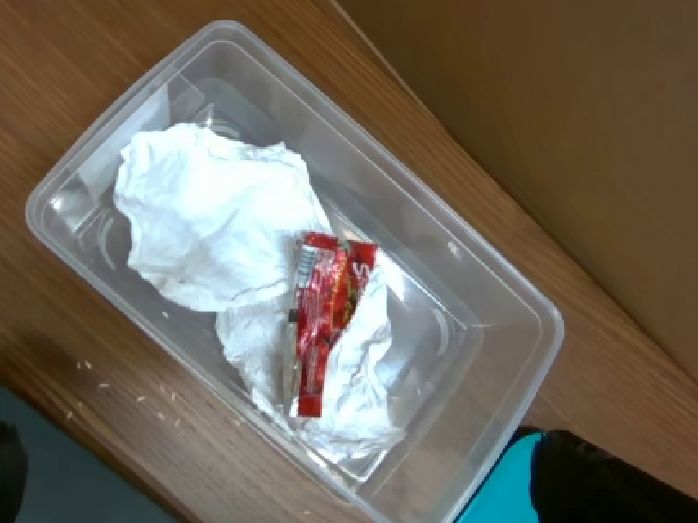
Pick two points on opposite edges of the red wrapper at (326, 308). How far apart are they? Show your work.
Physical span ≈ 13.2 cm
Edges: (305, 415), (340, 240)
Apparent span = √((340 - 305)² + (415 - 240)²) = 178 px
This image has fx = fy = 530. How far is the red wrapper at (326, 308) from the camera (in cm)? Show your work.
Depth = focal length · physical span / apparent span = 530 · 13.2 / 178 = 39.3 cm
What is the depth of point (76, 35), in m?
0.427
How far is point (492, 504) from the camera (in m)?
0.438
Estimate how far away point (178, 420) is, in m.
0.396
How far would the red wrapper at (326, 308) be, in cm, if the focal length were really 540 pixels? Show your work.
Depth = focal length · physical span / apparent span = 540 · 13.2 / 178 = 40.0 cm
